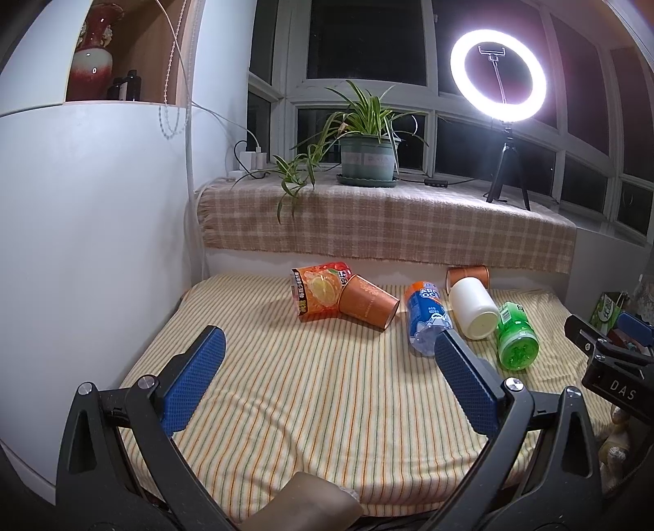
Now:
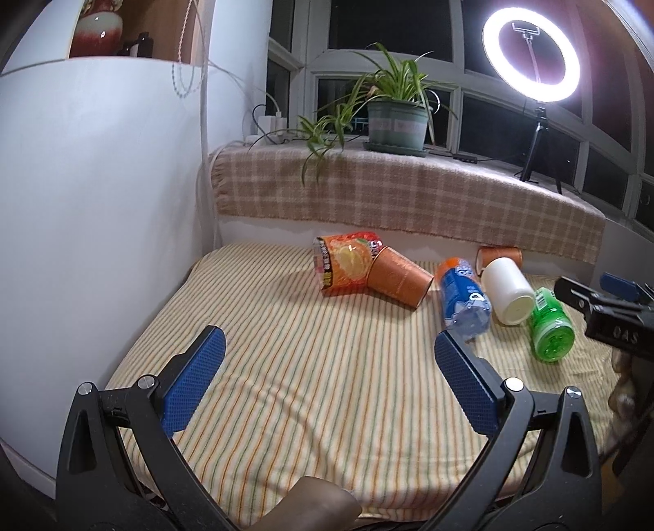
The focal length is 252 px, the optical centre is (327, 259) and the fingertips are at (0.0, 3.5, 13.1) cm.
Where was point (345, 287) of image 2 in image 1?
[320, 312]
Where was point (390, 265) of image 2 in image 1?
[359, 291]
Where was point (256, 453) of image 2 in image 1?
[242, 454]
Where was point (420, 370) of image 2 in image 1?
[386, 384]
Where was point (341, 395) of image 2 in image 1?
[315, 405]
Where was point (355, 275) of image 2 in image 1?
[327, 301]
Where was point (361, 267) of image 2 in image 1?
[332, 295]
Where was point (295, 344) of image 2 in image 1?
[275, 363]
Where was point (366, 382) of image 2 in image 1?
[336, 394]
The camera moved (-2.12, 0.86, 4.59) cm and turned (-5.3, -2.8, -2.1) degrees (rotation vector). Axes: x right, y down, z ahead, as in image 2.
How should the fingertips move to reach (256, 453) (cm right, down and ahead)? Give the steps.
In image 1: (242, 454)
Lens distortion: too large to triangulate
Estimated depth ~ 16.4 cm
Right of the camera ~ -6.2 cm
Down from the camera ~ 16.8 cm
From the fingertips = (right, down, depth) - fingertips = (-6.2, 16.8, 16.4) - (0.0, 3.5, 13.1) = (-6.2, 13.3, 3.3) cm
Would closing now pinch that exact spot? no
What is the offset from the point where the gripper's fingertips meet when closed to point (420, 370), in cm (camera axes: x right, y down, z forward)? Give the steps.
In image 1: (386, 384)
Lens distortion: too large to triangulate
Estimated depth ~ 25.3 cm
Right of the camera ~ 10.6 cm
Down from the camera ~ 12.7 cm
From the fingertips = (right, down, depth) - fingertips = (10.6, 12.7, 25.3) - (0.0, 3.5, 13.1) = (10.6, 9.2, 12.2) cm
Would closing now pinch that exact spot? no
